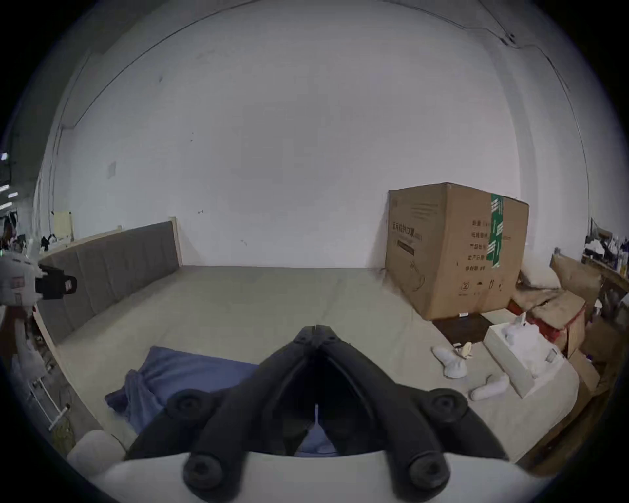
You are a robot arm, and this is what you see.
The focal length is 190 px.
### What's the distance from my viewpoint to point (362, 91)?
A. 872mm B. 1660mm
A.

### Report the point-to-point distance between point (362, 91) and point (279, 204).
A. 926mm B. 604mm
A.

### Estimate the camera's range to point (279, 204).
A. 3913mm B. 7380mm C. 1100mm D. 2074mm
C.

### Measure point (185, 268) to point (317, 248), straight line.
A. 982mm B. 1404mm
A.

